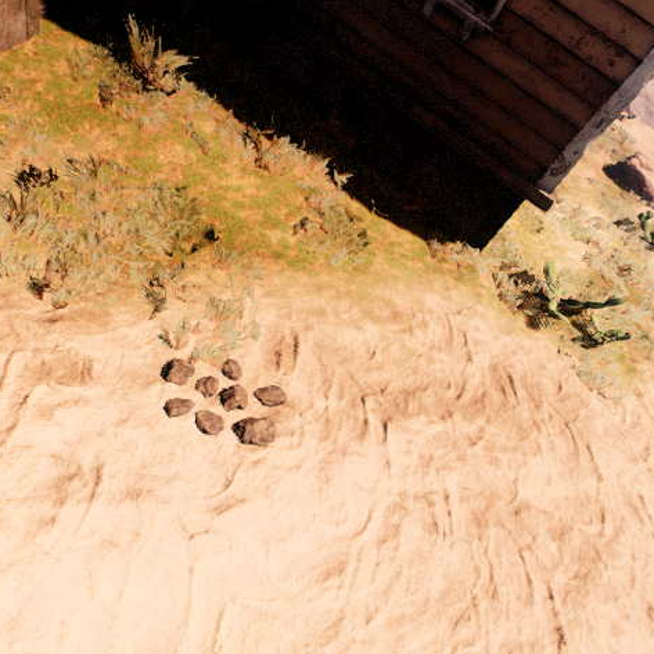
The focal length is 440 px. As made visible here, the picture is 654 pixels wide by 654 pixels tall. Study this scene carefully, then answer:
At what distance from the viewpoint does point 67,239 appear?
2846 mm

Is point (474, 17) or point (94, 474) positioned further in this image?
point (474, 17)

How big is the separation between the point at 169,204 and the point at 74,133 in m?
0.95

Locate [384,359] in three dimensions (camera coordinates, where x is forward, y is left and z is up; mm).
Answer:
(3383, -457, -243)

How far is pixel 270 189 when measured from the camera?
402cm

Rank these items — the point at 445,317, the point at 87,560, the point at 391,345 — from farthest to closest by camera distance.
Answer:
1. the point at 445,317
2. the point at 391,345
3. the point at 87,560

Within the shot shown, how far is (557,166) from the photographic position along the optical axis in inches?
155

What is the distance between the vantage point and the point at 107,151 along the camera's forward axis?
3.51m

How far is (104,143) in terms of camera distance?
11.6 feet

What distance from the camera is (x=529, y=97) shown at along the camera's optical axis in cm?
379

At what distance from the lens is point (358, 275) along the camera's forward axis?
390cm

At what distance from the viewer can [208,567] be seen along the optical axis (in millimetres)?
2154

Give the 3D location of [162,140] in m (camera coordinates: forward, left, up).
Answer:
(3.69, 1.31, 1.52)

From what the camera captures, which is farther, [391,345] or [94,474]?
[391,345]

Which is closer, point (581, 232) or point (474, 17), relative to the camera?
point (474, 17)

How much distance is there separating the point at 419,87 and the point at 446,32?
53 cm

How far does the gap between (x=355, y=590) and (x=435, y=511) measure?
726 mm

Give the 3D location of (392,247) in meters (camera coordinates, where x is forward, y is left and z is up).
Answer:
(4.38, -0.68, 0.81)

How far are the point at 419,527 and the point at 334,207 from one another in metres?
2.80

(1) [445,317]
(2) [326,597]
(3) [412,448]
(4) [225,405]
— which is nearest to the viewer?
(2) [326,597]

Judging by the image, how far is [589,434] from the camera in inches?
149

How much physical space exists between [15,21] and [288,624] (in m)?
4.48

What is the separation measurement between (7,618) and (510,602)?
8.05 feet
